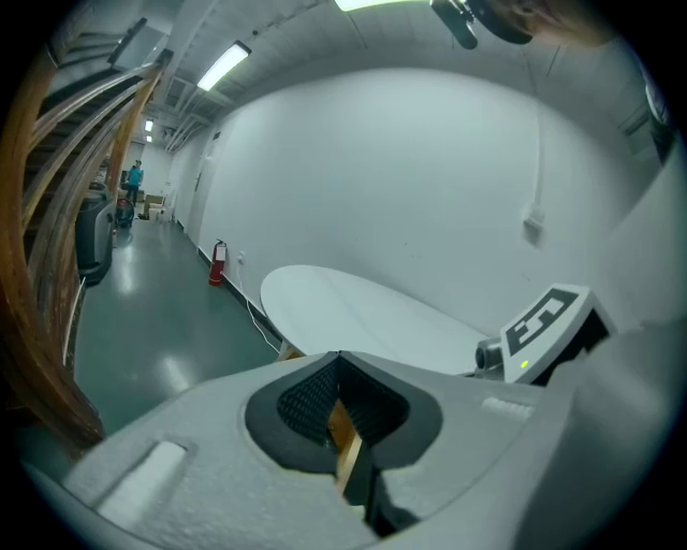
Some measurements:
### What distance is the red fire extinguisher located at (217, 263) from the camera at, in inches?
54.4 inches.

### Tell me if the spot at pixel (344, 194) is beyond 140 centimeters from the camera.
No.

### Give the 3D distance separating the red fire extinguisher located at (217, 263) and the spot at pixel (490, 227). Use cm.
207.2 centimeters.

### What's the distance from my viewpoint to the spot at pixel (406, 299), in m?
0.669 meters.

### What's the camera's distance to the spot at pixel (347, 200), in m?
0.841 meters.

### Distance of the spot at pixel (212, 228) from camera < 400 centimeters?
Yes.

